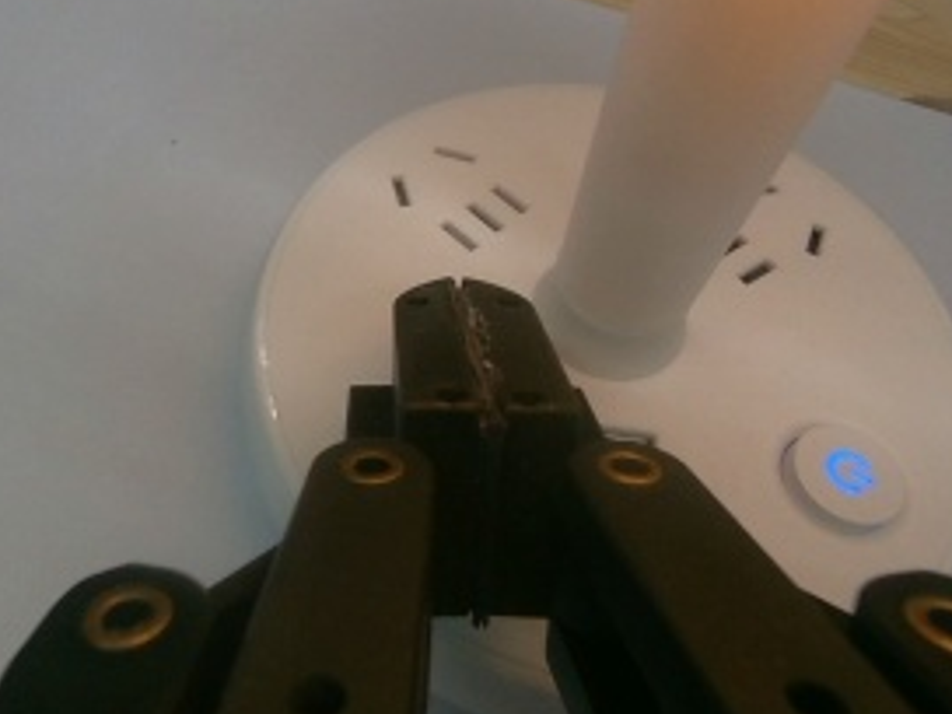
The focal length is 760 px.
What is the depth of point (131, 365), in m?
0.151
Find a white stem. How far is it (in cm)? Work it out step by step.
Position in the image: (708, 152)
Opposite edges: (627, 23), (800, 130)
Apparent size = √((800 - 627)² + (130 - 23)²) = 203 px
Actual size ≈ 2.1 cm
Depth = focal length × actual size / apparent size = 760 × 2.1 / 203 = 7.9 cm
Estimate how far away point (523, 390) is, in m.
0.077
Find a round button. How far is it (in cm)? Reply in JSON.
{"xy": [848, 470], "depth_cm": 10.7}
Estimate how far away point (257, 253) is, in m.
0.167
